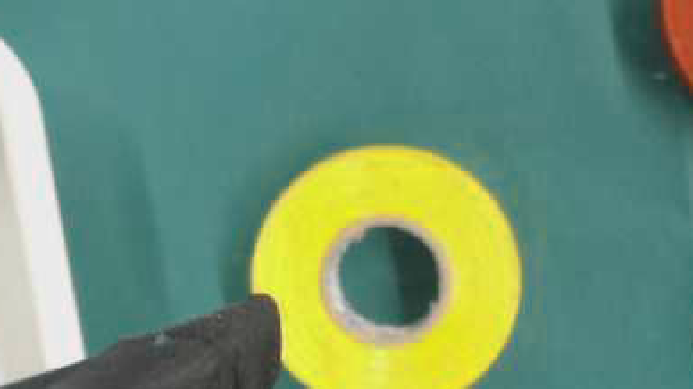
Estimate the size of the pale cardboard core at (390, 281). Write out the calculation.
Actual span ~ 3.7 cm
Edge pixels: (322, 281), (450, 281)
Span in the image = 450 - 322 = 128 px
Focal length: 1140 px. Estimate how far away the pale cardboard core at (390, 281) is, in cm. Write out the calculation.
Depth = focal length * actual span / span in the image = 1140 * 3.7 / 128 = 33.0 cm
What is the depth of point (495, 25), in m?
0.326
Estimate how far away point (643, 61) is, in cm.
32.6
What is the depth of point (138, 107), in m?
0.332
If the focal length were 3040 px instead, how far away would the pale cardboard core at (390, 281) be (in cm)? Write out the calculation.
Depth = focal length * actual span / span in the image = 3040 * 3.7 / 128 = 87.9 cm
